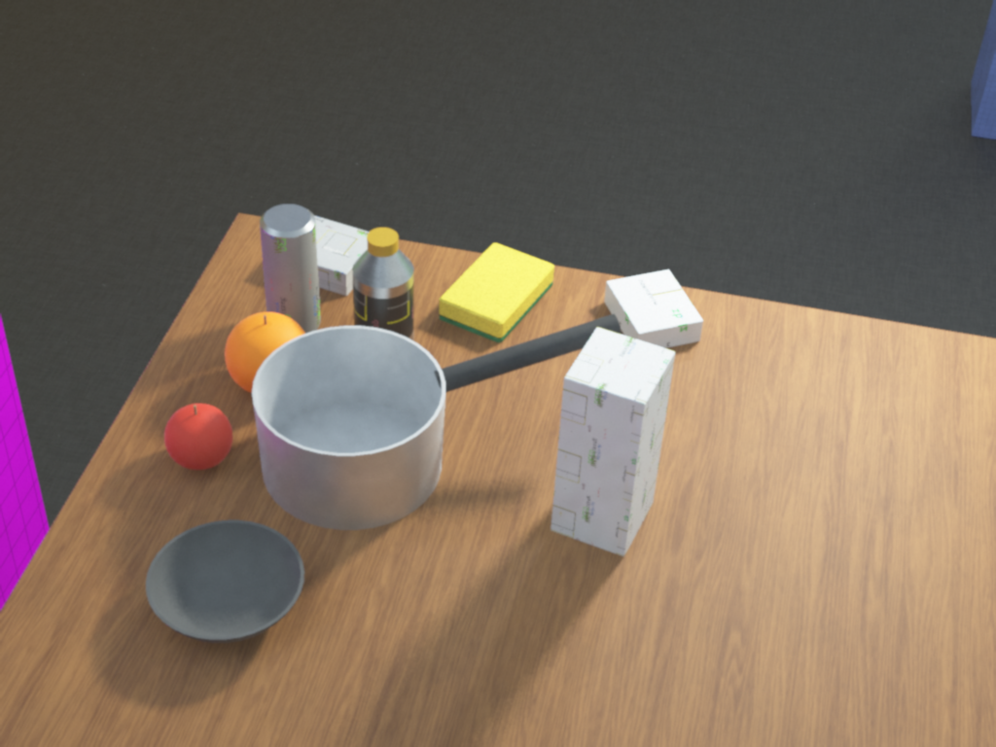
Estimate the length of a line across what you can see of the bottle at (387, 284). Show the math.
True size: about 5.8 cm
Endpoints: (353, 284), (413, 284)
Size in the image = 413 - 353 = 60 px
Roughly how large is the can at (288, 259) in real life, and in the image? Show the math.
True size: about 11.4 cm
Endpoints: (286, 204), (292, 318)
Size in the image = sqrt((292 - 286)^2 + (318 - 204)^2) = 114 px
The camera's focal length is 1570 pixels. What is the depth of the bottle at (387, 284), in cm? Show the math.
Distance from the camera = focal length * true size / size in the image = 1570 * 5.8 / 60 = 151.8 cm
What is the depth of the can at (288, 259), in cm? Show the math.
Distance from the camera = focal length * true size / size in the image = 1570 * 11.4 / 114 = 157.0 cm
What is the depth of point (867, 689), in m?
1.273
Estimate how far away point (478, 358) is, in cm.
140.7
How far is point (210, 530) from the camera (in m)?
1.337
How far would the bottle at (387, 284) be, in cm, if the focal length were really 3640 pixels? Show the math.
Distance from the camera = focal length * true size / size in the image = 3640 * 5.8 / 60 = 351.9 cm
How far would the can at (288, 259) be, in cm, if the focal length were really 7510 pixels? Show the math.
Distance from the camera = focal length * true size / size in the image = 7510 * 11.4 / 114 = 751.0 cm
